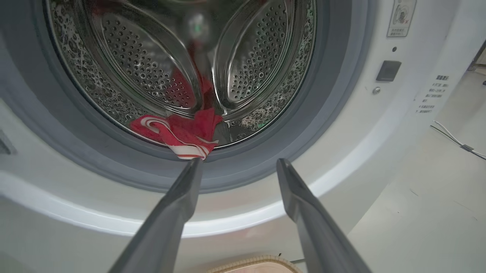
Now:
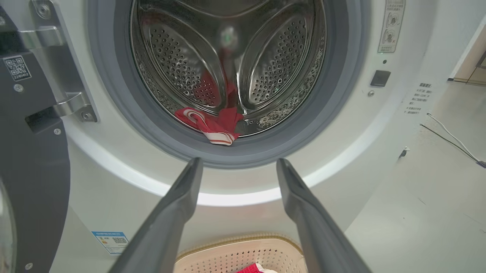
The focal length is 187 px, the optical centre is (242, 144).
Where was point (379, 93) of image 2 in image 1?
[386, 89]
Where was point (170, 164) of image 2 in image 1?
[127, 196]
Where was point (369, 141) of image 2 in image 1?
[372, 149]
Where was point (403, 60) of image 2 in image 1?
[416, 46]
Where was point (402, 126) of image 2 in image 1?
[412, 128]
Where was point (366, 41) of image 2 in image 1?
[374, 20]
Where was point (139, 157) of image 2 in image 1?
[83, 191]
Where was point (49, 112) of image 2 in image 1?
out of view
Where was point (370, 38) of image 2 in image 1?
[379, 16]
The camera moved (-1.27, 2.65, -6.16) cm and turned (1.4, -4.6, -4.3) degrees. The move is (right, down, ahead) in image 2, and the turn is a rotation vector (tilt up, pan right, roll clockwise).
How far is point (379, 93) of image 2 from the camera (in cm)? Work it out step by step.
Match in image 1: (386, 89)
Lens distortion: small
Without the rotation = (386, 89) rotated by (-1.4, 4.6, 4.3) degrees = (414, 102)
Shift in x = 414 - 379 = 35 px
Pixels from centre = 414 - 242 = 172 px
Depth = (focal length · move right - pixels from centre · move ahead) / shift = (187 · (-1.27) - 172 · (-6.16)) / 35 = (-237.49 - (-1059.52)) / 35 = 822.03 / 35 = 23.5 cm
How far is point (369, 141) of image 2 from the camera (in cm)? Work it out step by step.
Match in image 1: (372, 149)
Lens distortion: small
Without the rotation = (372, 149) rotated by (-1.4, 4.6, 4.3) degrees = (395, 165)
Shift in x = 395 - 369 = 26 px
Pixels from centre = 395 - 242 = 153 px
Depth = (focal length · move right - pixels from centre · move ahead) / shift = (187 · (-1.27) - 153 · (-6.16)) / 26 = (-237.49 - (-942.48)) / 26 = 704.99 / 26 = 27.1 cm
